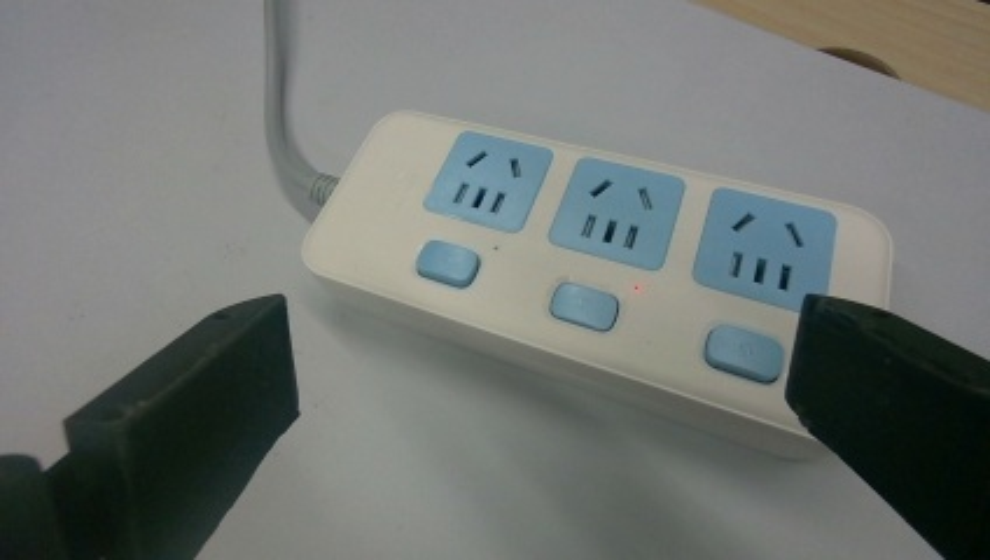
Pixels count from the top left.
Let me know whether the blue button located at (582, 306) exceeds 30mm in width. No.
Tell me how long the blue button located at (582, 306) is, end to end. ~17mm.
